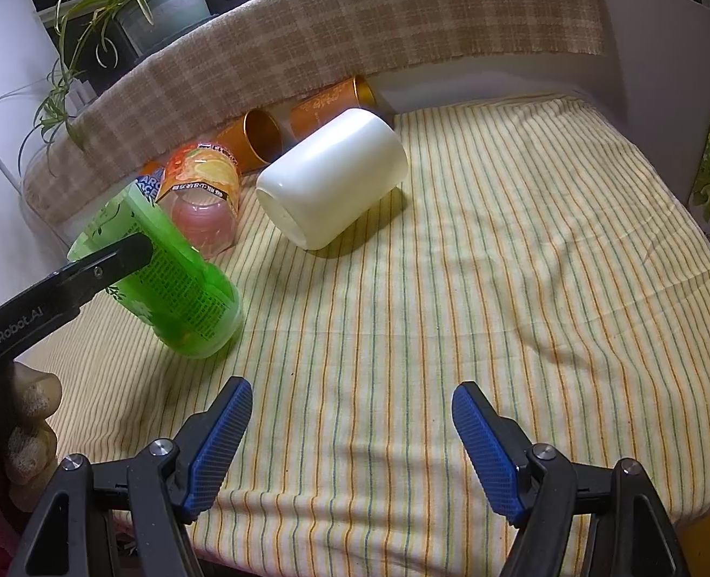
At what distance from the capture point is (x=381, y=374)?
175 mm

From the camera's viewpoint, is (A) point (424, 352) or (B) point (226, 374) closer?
(A) point (424, 352)

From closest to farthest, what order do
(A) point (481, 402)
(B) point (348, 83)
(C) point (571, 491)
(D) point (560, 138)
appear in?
(C) point (571, 491), (A) point (481, 402), (D) point (560, 138), (B) point (348, 83)

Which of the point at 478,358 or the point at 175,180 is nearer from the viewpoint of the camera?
the point at 478,358

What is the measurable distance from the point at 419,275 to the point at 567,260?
97 mm

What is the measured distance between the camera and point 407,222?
0.239m

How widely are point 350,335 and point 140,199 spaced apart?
0.142m

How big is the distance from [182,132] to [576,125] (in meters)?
0.456

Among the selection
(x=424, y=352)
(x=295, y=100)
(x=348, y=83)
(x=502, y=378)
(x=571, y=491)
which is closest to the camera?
(x=571, y=491)

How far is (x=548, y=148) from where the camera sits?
0.239 m

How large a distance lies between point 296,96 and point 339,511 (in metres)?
0.384

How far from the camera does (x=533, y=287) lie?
0.174 metres

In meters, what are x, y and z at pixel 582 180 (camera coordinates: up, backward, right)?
(0.087, -0.211, 0.183)

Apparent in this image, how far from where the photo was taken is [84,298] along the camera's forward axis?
109 millimetres

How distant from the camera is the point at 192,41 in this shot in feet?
0.850

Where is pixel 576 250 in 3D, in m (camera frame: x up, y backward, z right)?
(0.025, -0.178, 0.142)

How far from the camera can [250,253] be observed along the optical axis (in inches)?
10.71

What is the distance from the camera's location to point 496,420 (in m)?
0.084

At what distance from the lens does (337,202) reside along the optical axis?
212mm

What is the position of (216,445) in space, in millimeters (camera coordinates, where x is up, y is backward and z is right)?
(-43, -78, -37)

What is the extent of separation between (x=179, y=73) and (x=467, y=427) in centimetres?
42.5

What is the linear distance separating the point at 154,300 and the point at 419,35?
1.121 ft
